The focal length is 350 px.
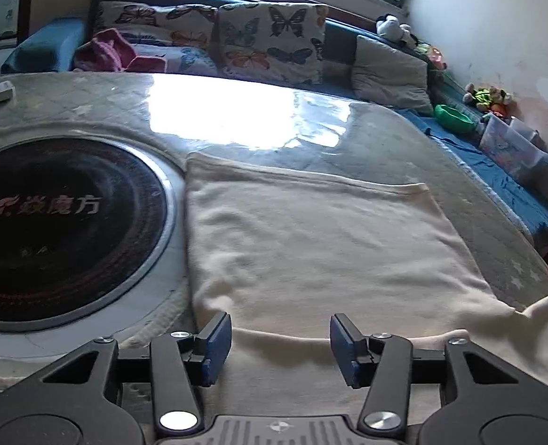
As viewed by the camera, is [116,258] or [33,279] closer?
[33,279]

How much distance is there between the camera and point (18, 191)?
9.72 inches

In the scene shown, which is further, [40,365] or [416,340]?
[416,340]

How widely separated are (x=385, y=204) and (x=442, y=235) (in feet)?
0.241

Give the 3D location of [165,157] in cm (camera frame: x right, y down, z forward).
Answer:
(-10.9, -6.6, 33.9)

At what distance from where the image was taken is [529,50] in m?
1.660

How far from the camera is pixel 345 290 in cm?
25.4

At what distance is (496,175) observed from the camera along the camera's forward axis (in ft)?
5.236

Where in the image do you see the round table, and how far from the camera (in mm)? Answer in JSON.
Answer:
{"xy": [373, 127], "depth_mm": 568}

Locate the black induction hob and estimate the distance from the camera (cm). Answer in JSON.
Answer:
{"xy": [44, 225], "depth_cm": 22.9}

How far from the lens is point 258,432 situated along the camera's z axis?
5.9 cm

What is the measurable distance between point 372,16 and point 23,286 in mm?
3167

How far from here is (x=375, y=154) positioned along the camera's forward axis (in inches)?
18.89

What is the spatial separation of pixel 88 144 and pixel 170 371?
319 millimetres

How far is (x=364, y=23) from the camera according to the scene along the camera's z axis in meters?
2.316

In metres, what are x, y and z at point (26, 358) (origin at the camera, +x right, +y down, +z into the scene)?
(-0.140, 0.075, 0.151)

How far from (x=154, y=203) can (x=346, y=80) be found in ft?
6.740

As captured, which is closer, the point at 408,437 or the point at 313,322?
the point at 408,437

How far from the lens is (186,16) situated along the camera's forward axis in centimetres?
147.1
